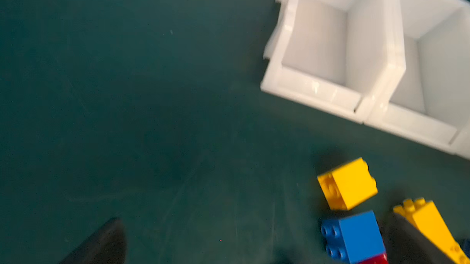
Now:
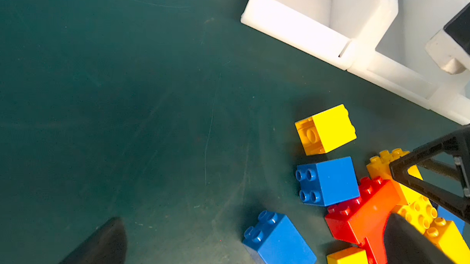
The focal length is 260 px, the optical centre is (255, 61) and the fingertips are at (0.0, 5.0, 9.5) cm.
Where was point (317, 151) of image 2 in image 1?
[340, 207]
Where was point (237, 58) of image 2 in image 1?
[259, 121]
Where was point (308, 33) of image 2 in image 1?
[323, 93]
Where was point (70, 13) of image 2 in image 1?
[119, 97]
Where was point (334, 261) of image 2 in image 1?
out of view
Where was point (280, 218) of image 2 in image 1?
out of view
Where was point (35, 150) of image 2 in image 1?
[95, 219]
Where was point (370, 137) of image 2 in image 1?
[393, 187]
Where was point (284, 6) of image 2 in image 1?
[299, 72]
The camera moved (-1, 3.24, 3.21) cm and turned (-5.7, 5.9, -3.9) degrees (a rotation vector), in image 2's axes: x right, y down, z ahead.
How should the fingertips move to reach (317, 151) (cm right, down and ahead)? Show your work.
In image 1: (340, 207)
Lens distortion: small, but non-square pixels can throw off triangulation
Estimated depth ~ 23.3 cm
Right of the camera ~ 5.6 cm
Down from the camera ~ 7.5 cm
Offset = (right, down, depth) - fingertips = (5.6, 7.5, 23.3) - (0.0, 5.0, 9.5) = (5.6, 2.5, 13.8) cm
Is that point where the fingertips would close? no
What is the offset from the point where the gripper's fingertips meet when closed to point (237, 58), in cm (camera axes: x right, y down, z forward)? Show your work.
In image 1: (259, 121)
Lens distortion: small, but non-square pixels can throw off triangulation
Estimated depth ~ 24.6 cm
Right of the camera = (x - centre x) * depth / focal length = (237 - 255) * 24.6 / 260 = -1.7 cm
Down from the camera = (y - centre y) * depth / focal length = (58 - 61) * 24.6 / 260 = -0.3 cm
Offset = (right, down, depth) - fingertips = (-1.7, -0.3, 24.6) - (0.0, 5.0, 9.5) = (-1.7, -5.3, 15.1) cm
Is that point where the fingertips would close? no
